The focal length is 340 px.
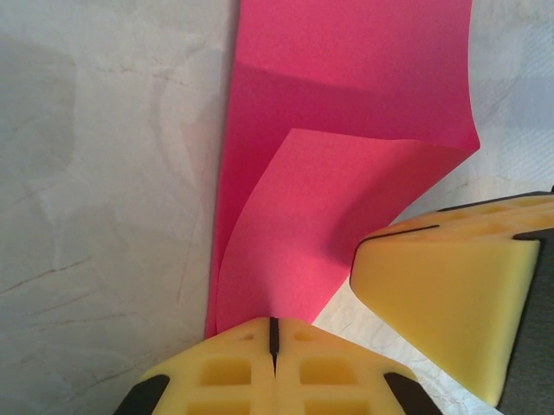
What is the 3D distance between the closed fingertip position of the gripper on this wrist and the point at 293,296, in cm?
1.2

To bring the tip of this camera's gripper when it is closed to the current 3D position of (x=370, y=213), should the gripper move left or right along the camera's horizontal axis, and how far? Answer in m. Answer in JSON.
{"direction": "right", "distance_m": 0.033}

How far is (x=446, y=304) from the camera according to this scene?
7.3 centimetres

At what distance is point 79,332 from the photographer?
0.06 meters

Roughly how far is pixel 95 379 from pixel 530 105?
0.803 feet

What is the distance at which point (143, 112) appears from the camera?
0.203 feet

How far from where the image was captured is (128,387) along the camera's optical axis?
0.07 meters

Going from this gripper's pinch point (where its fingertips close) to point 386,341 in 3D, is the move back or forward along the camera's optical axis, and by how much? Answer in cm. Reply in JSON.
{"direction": "forward", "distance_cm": 5.0}

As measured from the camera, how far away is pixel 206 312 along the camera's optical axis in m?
0.08

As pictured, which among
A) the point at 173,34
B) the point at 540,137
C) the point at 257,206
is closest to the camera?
the point at 173,34

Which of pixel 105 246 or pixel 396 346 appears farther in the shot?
pixel 396 346

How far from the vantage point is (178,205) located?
70mm

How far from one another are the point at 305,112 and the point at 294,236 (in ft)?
0.11

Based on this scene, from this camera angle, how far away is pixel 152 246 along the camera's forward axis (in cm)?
6.9

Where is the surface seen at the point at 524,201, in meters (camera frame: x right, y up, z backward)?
(0.075, 0.002, -0.100)

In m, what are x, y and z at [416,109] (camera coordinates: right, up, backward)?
(0.052, 0.036, -0.121)

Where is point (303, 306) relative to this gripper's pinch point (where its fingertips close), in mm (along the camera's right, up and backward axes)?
(9, 6, -8)

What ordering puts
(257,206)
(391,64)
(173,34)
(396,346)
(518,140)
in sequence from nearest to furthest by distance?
(173,34) < (257,206) < (391,64) < (396,346) < (518,140)

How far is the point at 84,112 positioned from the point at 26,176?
0.045 feet

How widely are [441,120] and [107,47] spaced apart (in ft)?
0.40

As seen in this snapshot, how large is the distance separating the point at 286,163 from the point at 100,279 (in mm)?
49

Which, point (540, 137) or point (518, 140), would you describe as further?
point (540, 137)

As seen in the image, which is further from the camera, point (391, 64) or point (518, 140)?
point (518, 140)

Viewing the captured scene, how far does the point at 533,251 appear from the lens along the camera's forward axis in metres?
0.06

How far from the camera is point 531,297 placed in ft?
0.21

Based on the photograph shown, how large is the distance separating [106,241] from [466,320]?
0.07 m

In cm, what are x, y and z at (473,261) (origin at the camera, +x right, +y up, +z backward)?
(4.1, -1.1, -6.9)
